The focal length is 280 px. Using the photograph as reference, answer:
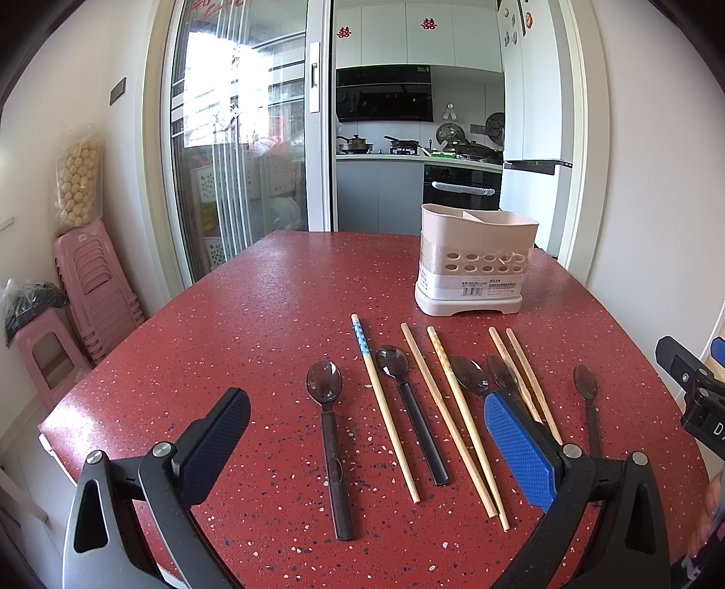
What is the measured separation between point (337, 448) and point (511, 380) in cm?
17.2

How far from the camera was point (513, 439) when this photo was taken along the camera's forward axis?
7.8 cm

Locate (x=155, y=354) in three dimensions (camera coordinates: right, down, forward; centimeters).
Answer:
(-26.2, 5.6, 27.3)

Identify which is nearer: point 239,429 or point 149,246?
point 239,429

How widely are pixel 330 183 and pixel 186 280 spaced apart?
77.8 centimetres

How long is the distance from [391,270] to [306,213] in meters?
0.42

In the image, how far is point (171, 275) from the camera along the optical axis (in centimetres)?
96.7

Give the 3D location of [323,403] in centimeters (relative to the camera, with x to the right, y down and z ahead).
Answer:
(-3.5, 7.7, 22.0)

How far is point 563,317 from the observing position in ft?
1.13

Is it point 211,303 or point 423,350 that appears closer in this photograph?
point 423,350

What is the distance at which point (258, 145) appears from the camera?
67.5 cm

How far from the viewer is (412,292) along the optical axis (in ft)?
1.35

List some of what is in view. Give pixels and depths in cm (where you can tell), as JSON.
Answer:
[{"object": "beige two-compartment utensil holder", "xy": [476, 260], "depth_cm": 31.3}, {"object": "glass sliding door", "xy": [236, 135]}, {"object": "red speckled table", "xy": [254, 317], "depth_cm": 35.1}]

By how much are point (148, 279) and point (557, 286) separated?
146.0 centimetres

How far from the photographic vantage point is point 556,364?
10.23 inches

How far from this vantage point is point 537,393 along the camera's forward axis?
0.22m

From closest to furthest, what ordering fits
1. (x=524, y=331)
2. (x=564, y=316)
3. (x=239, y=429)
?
(x=239, y=429) < (x=524, y=331) < (x=564, y=316)

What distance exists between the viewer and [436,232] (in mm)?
300
